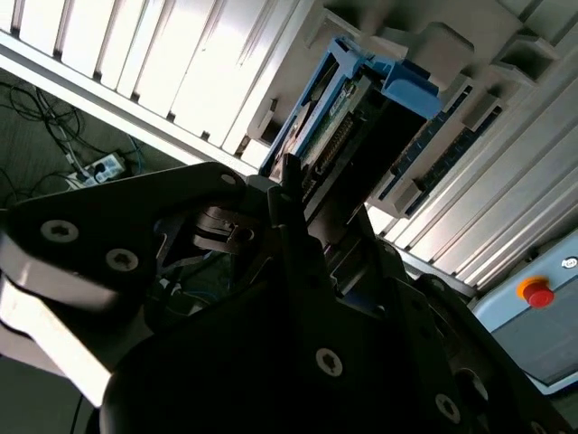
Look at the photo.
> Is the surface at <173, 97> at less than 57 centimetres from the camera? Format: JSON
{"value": true}
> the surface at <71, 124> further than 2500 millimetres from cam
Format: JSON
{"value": false}
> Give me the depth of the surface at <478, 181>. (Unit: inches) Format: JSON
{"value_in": 15.8}
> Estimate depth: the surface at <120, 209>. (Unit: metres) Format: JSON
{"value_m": 0.081}
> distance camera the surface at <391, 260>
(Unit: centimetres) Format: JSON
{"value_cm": 12.2}
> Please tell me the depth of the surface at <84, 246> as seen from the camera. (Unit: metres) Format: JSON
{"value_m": 0.069}
